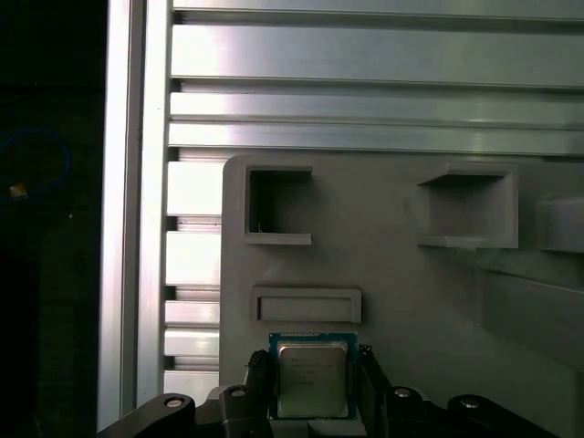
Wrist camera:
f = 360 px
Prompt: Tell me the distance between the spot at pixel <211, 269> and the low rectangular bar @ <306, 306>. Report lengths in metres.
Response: Somewhere around 0.059 m.

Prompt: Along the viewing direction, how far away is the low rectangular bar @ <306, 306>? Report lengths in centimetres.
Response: Depth: 19.0 cm.

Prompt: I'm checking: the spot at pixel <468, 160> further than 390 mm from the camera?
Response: no

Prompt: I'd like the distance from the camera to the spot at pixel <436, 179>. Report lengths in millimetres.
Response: 182 mm from the camera.

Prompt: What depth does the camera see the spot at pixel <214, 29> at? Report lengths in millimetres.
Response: 208 mm or so.

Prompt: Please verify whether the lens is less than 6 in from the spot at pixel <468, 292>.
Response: no

